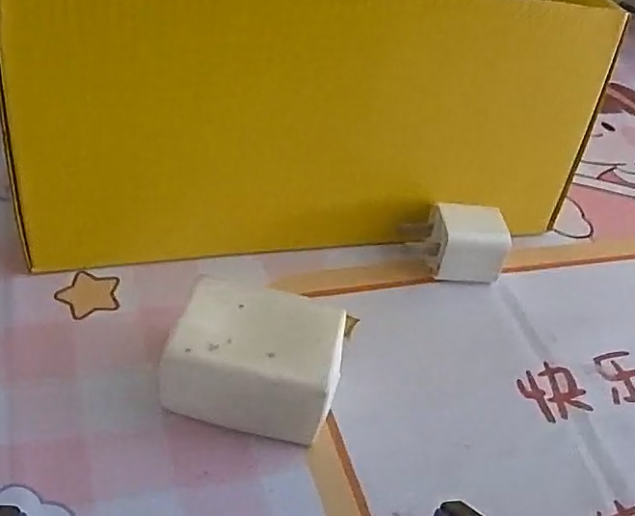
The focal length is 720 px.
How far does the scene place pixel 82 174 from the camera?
245 millimetres

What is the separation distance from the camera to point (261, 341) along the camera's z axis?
0.223 meters

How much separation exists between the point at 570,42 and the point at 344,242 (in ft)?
0.414

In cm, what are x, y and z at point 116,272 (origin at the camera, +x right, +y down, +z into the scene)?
(-8.0, 0.5, 27.8)

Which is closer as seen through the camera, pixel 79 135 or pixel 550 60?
pixel 79 135

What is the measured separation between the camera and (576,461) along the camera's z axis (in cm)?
24.1

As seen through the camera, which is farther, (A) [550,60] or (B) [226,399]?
(A) [550,60]

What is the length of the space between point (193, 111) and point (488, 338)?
14.2cm

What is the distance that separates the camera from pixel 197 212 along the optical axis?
27.2cm

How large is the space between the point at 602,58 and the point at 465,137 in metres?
0.069

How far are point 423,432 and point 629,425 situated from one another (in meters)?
0.087

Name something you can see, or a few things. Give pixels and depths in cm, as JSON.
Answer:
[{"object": "white speckled block", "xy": [253, 372], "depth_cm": 21.4}, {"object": "white charger plug", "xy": [463, 242], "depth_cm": 28.7}, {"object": "yellow cardboard box", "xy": [290, 110], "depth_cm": 25.2}]

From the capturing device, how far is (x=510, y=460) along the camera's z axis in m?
0.237

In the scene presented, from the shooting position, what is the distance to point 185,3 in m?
0.214

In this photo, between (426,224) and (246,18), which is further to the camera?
(426,224)

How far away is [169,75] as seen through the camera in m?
0.230

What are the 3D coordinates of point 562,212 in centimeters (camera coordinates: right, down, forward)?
(12.7, -2.5, 35.8)

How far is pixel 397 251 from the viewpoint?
310 mm
